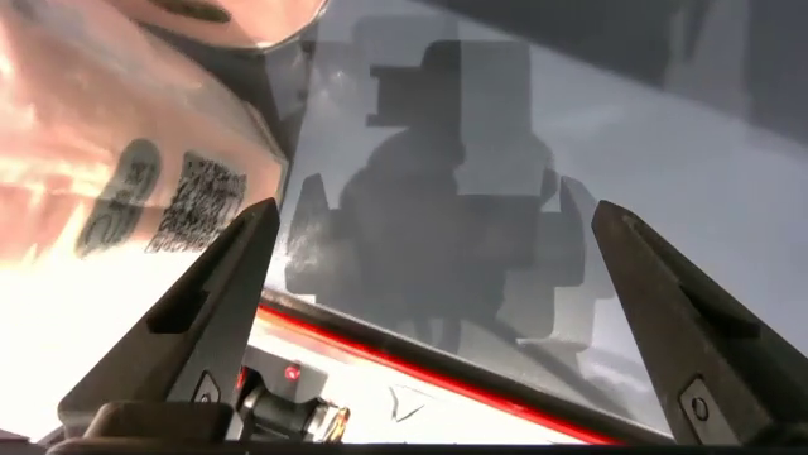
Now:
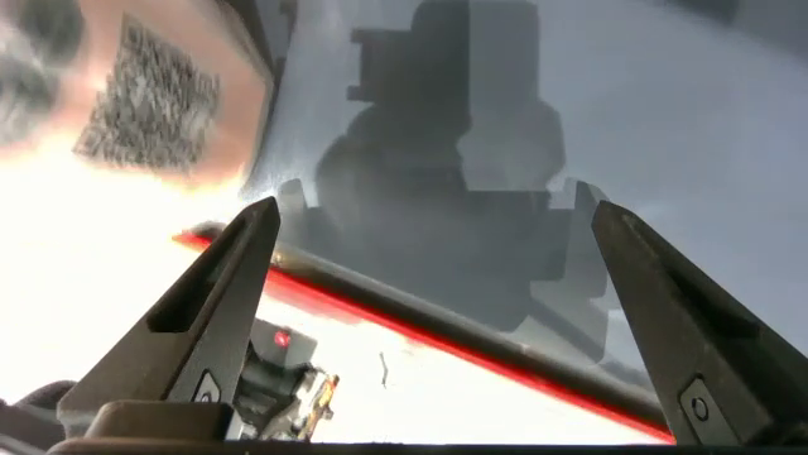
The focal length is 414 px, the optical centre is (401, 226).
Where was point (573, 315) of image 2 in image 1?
[553, 347]
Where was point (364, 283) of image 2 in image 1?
[369, 324]
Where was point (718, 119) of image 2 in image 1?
[669, 172]
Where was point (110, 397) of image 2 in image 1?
on the gripper
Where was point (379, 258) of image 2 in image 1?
[381, 302]
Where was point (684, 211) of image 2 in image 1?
hidden
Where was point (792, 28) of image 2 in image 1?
[724, 95]
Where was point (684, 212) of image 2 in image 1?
hidden
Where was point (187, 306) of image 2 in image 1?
on the gripper
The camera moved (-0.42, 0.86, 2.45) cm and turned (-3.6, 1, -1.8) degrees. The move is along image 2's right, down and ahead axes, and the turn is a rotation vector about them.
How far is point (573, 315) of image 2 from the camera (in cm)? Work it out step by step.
In image 1: (553, 347)
Lens distortion: small
With the camera's turn undone = (553, 347) rotated by (3.6, -1, 1.8) degrees = (539, 323)
Shift in x = 539 - 573 = -34 px
Pixels from centre = 539 - 401 = 138 px
Depth = (focal length * move right - pixels from centre * move ahead) / shift = (414 * (-0.42) - 138 * 2.45) / (-34) = (-173.88 - 338.1) / (-34) = -511.98 / (-34) = 15.1 cm
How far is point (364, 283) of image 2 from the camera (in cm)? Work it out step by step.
In image 1: (369, 324)
Lens distortion: small
With the camera's turn undone = (369, 324) rotated by (3.6, -1, 1.8) degrees = (360, 296)
Shift in y = 296 - 283 = 13 px
Pixels from centre = 296 - 226 = 70 px
Depth = (focal length * move down - pixels from centre * move ahead) / shift = (414 * 0.86 - 70 * 2.45) / 13 = (356.04 - 171.5) / 13 = 184.54 / 13 = 14.2 cm
